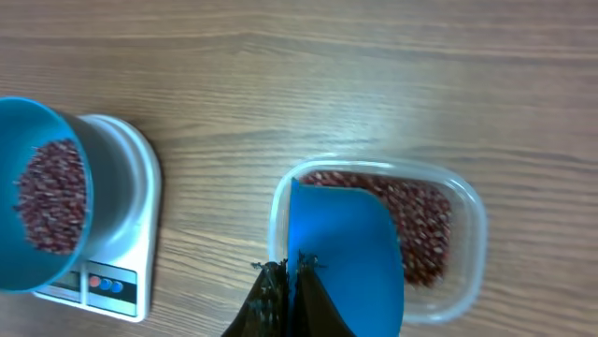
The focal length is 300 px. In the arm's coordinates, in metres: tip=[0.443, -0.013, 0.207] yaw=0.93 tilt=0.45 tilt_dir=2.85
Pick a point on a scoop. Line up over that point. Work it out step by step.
Scoop: pixel (346, 253)
Spot straight below the gripper: (332, 201)
Gap right in the picture ≈ 0.016 m
Gap up in the picture ≈ 0.006 m (as if seen from straight overhead; perspective puts the point's pixel below the landing spot)
Picture right, in the arm's axes = (cos(yaw), sin(yaw)) = (cos(0.93), sin(0.93)) = (0.598, 0.802)
Picture up, in the arm's axes = (-sin(yaw), cos(yaw)) = (-0.802, 0.598)
Move = gap right × picture right + gap up × picture up = 0.016 × (0.598, 0.802) + 0.006 × (-0.802, 0.598) = (0.005, 0.016) m
Goal = tip + move = (0.443, -0.013) + (0.005, 0.016) = (0.448, 0.003) m
Distance to move = √(0.005² + 0.016²) = 0.017 m
Already lined up (within 0.02 m)? 0.017 < 0.02, so yes
